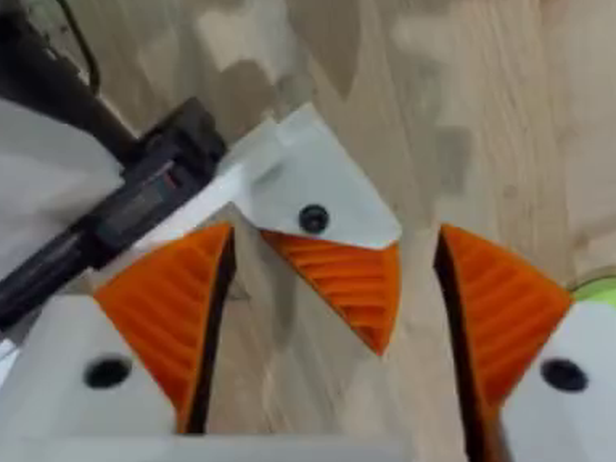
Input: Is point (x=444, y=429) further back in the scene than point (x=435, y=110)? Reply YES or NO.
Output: YES.
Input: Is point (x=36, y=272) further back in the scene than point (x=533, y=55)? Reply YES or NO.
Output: NO.
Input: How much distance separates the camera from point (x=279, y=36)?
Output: 13.4 in.
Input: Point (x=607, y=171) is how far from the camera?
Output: 14.6 in.
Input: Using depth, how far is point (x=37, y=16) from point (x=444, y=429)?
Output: 15.8 in.
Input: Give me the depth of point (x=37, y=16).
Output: 13.3 in.
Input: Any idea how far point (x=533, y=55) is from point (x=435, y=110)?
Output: 2.5 in.
